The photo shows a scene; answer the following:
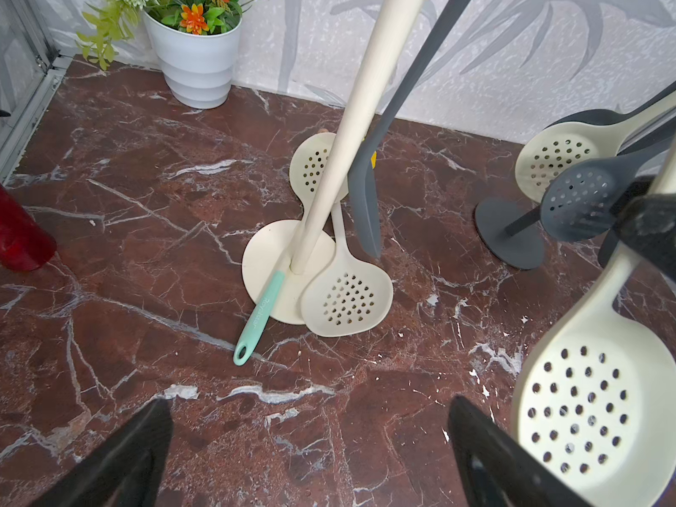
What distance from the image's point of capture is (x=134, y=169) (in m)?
0.356

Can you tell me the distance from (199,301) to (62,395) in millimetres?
139

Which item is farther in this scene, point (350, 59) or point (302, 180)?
point (350, 59)

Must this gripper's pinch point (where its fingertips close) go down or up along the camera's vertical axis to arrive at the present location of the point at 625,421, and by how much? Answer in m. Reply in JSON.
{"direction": "down", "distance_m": 0.029}

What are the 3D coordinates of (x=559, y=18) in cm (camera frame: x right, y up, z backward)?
(37.5, 37.8, -52.5)

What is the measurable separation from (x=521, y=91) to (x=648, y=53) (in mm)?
216

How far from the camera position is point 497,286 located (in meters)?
0.480

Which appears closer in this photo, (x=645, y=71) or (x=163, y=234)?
(x=163, y=234)

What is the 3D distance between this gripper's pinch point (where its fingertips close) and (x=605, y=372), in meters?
0.159

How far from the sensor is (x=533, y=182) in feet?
1.438

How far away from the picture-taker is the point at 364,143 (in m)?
0.219

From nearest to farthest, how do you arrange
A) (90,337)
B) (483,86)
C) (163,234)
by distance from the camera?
(90,337)
(163,234)
(483,86)

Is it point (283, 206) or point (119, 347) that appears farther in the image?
point (283, 206)

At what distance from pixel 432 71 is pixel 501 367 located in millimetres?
503

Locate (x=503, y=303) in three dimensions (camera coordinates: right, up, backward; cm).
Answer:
(25.3, -7.2, -46.9)

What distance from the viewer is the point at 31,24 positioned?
37.8 cm

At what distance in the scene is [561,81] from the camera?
63.2 cm

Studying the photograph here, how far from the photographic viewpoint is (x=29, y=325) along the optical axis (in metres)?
0.250

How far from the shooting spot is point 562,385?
0.521 feet

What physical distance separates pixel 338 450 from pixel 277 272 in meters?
0.191

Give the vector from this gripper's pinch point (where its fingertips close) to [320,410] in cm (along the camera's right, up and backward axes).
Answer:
(-1.2, -10.9, -21.5)

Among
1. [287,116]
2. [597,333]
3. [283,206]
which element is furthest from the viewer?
[287,116]

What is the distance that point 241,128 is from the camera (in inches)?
17.75

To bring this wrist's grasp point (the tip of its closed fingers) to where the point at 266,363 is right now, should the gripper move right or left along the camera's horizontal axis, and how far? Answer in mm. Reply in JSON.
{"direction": "left", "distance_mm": 72}

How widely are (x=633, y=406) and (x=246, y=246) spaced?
0.348m

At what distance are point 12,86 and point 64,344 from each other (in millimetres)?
409

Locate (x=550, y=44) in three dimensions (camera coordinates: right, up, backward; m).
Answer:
(0.385, 0.360, -0.561)
